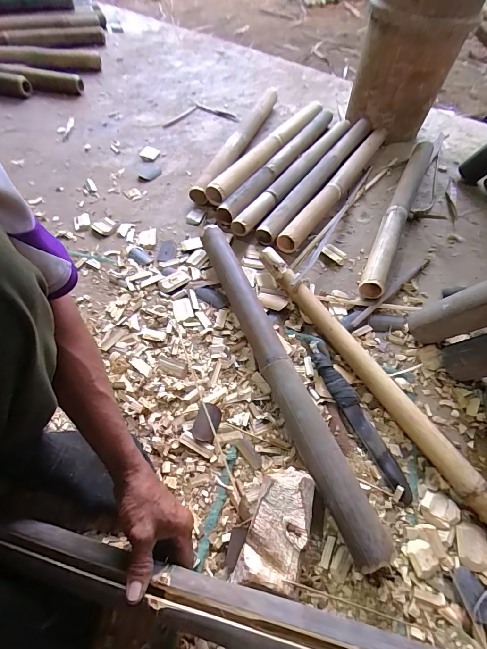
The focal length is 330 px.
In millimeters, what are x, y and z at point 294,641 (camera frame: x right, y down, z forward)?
(51, 319, 330)

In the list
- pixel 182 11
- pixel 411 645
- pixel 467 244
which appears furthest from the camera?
pixel 182 11

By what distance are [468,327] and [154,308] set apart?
0.574 metres

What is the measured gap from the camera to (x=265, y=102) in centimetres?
103.5

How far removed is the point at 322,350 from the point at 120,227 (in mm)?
554

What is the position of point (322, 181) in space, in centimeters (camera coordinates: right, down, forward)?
(20.8, -37.6, 86.6)

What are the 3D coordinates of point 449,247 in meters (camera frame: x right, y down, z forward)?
(0.500, -0.186, 0.796)

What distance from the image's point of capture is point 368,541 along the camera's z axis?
0.418 m

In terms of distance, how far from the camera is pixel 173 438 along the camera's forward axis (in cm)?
52.9

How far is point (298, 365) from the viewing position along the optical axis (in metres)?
0.609

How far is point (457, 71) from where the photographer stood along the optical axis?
1.768m

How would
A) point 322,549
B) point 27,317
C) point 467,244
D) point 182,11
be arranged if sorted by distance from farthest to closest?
point 182,11
point 467,244
point 322,549
point 27,317

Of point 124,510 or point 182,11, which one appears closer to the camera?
point 124,510

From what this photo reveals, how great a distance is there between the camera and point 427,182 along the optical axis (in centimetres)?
92.9

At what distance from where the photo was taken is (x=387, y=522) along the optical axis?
47.5 centimetres

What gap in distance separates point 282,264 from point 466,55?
2.097m

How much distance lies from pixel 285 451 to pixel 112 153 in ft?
3.119

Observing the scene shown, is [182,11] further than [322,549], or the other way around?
[182,11]

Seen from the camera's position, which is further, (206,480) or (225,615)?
(206,480)

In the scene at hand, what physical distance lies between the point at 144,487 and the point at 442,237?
84.4 centimetres

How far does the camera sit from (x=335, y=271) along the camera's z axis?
2.476ft

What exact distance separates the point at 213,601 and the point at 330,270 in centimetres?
62.5

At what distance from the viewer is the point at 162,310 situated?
0.663 m
